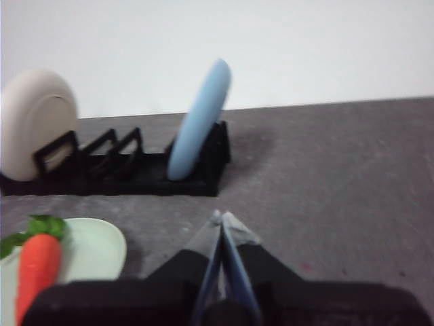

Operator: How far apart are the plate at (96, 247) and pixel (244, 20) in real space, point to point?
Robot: That's roughly 576 millimetres.
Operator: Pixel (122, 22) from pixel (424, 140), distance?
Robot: About 701 millimetres apart.
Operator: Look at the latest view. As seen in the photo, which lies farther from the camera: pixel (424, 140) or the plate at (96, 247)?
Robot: Pixel (424, 140).
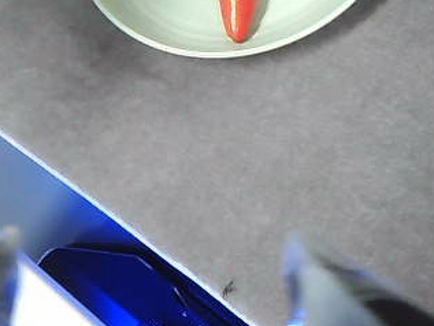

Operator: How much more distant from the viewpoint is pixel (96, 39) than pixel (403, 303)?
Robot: Around 275 millimetres, I think.
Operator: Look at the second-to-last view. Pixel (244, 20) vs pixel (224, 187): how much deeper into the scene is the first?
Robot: I'd say 227 millimetres.
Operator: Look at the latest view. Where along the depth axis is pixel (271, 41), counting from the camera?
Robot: I'd say 343 millimetres.
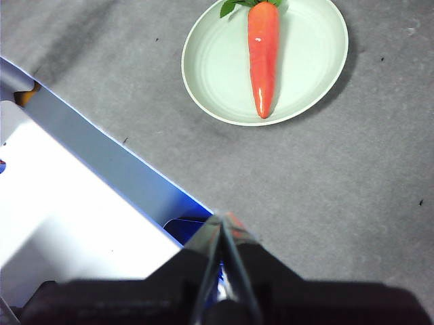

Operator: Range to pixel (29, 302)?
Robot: 371 millimetres, roughly.
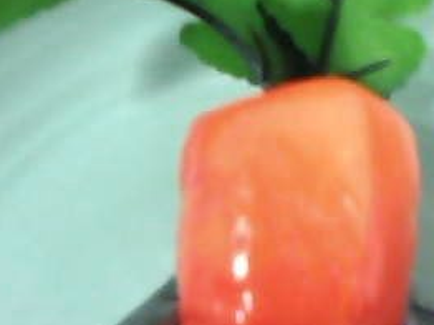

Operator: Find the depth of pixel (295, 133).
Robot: Approximately 104 millimetres.
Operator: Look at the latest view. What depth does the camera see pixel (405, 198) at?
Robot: Estimated at 104 millimetres.
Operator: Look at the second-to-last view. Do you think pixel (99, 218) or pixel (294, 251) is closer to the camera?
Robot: Going with pixel (294, 251).
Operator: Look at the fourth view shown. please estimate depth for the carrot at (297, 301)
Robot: Roughly 98 millimetres.
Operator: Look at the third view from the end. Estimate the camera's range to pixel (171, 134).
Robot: 358 millimetres, roughly.
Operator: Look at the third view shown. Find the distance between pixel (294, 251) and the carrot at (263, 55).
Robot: They're about 220 millimetres apart.
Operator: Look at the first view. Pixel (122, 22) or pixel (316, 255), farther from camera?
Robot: Pixel (122, 22) is deeper.
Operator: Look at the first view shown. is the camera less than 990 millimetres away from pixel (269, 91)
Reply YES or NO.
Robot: YES
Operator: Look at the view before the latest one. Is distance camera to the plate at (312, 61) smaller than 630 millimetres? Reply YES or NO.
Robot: YES
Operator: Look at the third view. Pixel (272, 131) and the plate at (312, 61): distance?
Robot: Roughly 97 millimetres.
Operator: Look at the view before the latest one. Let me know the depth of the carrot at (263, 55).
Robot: Roughly 352 millimetres.
